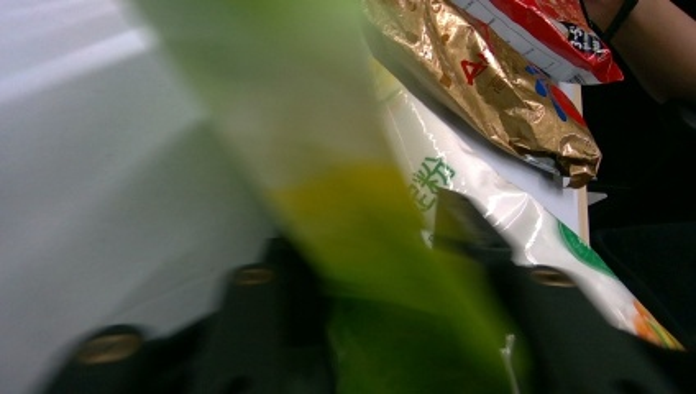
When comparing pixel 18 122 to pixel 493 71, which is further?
pixel 493 71

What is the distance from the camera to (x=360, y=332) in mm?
82

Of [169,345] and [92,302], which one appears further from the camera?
[92,302]

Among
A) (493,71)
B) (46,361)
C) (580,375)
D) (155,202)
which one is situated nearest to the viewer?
(580,375)

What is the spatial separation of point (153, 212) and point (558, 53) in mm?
296

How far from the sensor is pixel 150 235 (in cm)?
9.6

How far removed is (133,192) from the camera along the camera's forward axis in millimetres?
99

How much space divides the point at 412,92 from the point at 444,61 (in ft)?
0.069

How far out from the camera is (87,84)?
0.106 meters

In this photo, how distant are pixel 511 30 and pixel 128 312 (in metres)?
0.295

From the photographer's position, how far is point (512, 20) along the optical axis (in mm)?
260

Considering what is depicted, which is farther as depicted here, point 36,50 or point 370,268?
point 36,50

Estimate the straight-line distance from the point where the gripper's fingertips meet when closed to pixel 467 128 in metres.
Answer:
0.109

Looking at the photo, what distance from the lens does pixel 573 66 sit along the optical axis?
274mm

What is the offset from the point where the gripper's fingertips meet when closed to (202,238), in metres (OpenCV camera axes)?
(-0.052, 0.005, -0.011)

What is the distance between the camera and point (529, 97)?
0.191m

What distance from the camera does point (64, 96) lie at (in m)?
0.101

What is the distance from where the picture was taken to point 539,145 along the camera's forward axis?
191mm

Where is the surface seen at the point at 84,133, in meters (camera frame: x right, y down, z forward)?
(-0.074, -0.018, 0.099)

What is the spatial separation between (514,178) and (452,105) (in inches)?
2.33

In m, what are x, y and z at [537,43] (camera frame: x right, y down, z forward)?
(0.143, -0.116, 0.268)

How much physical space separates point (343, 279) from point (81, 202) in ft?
0.232

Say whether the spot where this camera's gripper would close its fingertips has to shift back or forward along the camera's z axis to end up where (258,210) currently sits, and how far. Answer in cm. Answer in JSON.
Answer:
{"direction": "back", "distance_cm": 1.9}

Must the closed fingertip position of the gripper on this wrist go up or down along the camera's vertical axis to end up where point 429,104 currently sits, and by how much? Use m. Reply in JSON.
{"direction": "up", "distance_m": 0.056}

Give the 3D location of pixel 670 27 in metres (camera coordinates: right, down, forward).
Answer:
(0.368, -0.194, 0.405)

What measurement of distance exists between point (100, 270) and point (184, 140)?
46 mm

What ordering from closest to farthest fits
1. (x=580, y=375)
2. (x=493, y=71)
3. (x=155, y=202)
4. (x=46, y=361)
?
(x=580, y=375)
(x=46, y=361)
(x=155, y=202)
(x=493, y=71)
